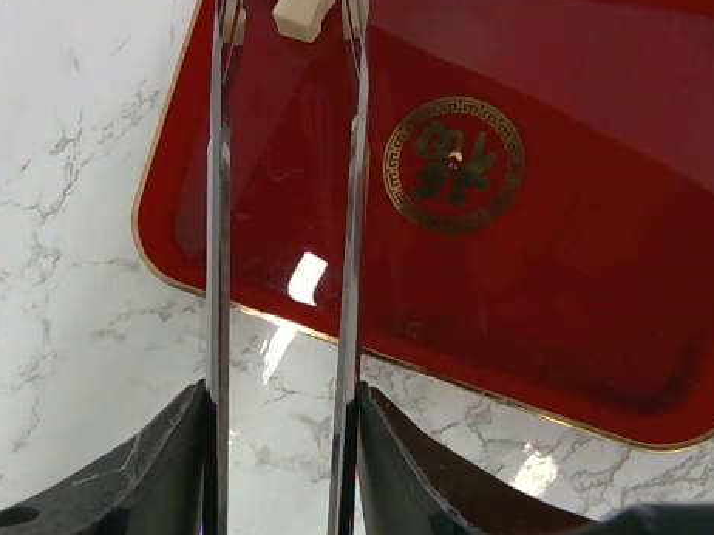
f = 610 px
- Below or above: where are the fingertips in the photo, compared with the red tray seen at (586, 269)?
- Below
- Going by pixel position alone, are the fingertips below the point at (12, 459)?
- No
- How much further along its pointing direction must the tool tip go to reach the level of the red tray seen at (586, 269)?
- 8.2 centimetres
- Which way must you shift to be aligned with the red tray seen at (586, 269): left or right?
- Right
